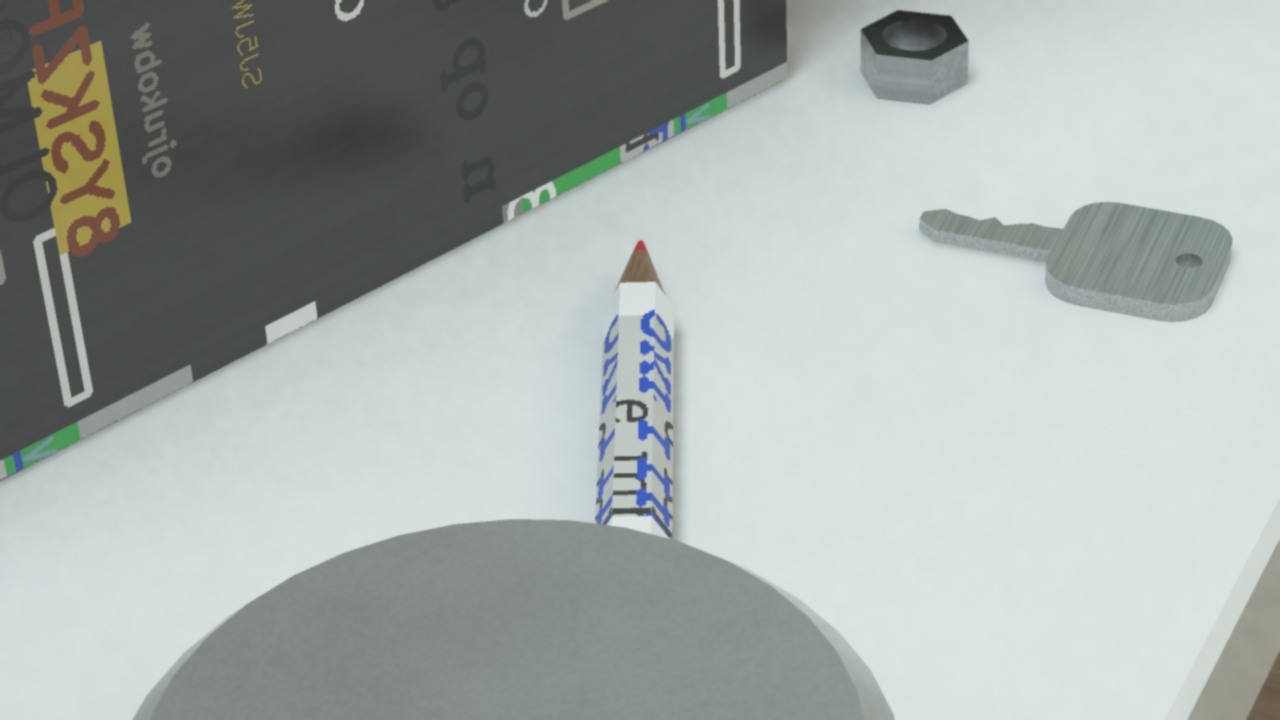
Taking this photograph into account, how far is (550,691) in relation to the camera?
308mm

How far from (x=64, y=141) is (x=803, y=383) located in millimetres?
110

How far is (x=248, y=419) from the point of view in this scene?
41.0cm

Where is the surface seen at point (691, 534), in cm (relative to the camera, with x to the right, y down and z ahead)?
(0.7, 2.3, 38.5)

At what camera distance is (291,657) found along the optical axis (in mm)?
314

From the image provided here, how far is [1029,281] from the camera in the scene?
1.416ft

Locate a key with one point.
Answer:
(1109, 256)

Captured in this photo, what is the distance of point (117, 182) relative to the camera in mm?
392

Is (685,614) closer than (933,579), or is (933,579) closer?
(685,614)

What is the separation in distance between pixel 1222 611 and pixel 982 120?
127 mm

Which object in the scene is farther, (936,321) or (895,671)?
(936,321)

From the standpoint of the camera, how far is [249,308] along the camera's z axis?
1.375 feet

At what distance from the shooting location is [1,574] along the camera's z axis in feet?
1.258

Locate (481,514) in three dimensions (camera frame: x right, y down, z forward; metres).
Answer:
(-0.022, 0.021, 0.390)

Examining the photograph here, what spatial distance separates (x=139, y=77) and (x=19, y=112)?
0.74 inches

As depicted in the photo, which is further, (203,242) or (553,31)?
(553,31)

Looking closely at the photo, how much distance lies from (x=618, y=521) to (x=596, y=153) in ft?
0.333

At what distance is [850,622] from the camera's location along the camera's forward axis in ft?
1.210
